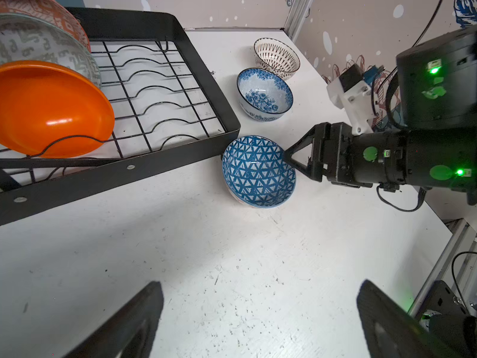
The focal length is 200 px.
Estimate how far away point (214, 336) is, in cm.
23.9
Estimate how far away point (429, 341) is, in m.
0.060
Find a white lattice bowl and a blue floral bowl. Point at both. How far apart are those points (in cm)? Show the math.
White lattice bowl: pixel (276, 57), depth ~ 51.4 cm
Blue floral bowl: pixel (266, 98), depth ~ 45.0 cm
Offset across the image ~ 12.4 cm
Depth offset = 51.4 - 45.0 = 6.4 cm
Straight-line distance = sqrt(offset across the image**2 + depth offset**2) = sqrt(12.4**2 + 6.4**2) = 14.0 cm
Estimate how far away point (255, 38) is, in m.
0.584
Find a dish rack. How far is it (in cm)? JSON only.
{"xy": [177, 124], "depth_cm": 33.5}
